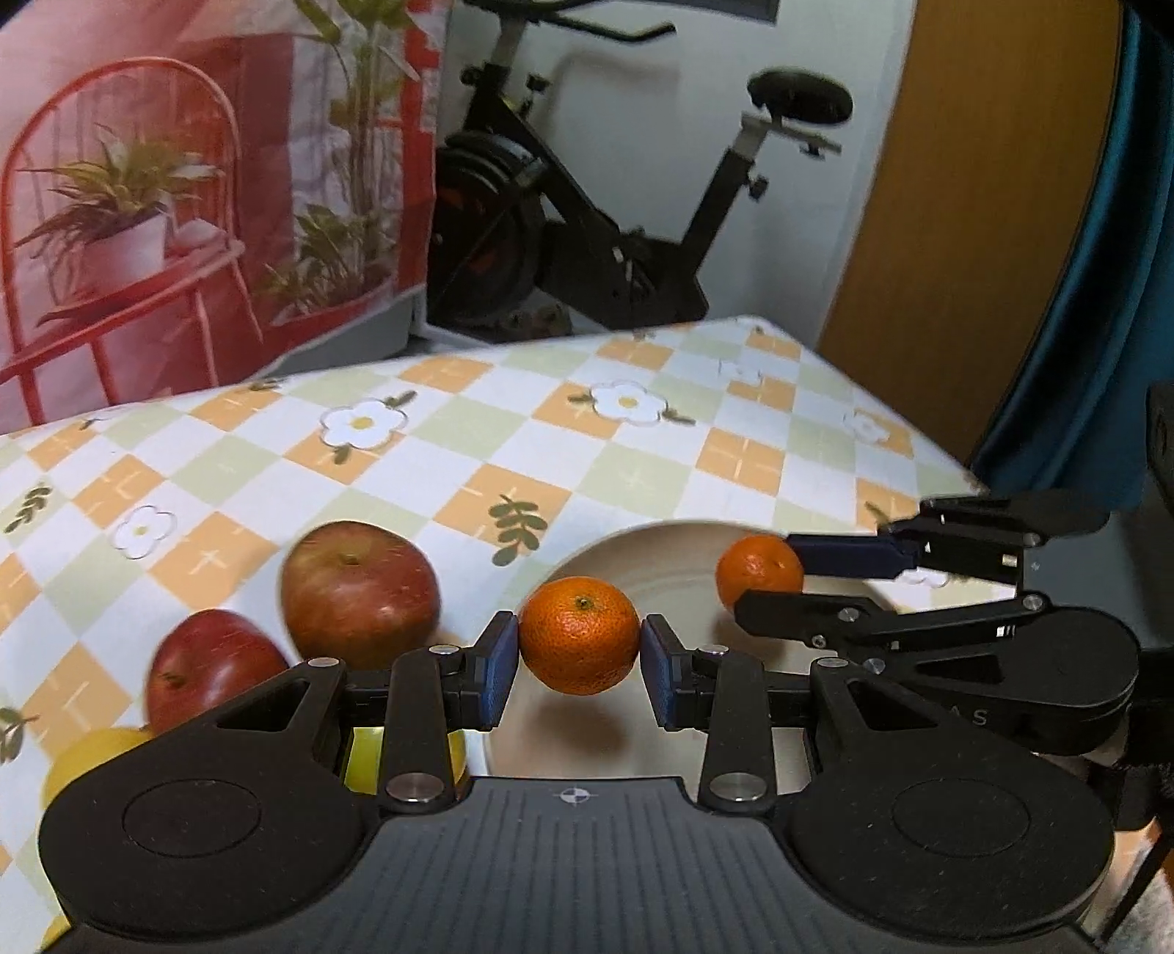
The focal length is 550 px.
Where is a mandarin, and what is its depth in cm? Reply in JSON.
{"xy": [577, 627], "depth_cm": 14.8}
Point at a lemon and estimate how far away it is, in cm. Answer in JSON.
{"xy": [360, 776], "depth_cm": 14.3}
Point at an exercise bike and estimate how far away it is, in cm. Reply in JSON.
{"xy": [499, 246], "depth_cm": 120.0}
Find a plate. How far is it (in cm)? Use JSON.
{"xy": [548, 733], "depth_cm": 19.3}
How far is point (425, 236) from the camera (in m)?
1.14
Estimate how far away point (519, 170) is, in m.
1.05
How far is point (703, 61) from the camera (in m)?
0.98
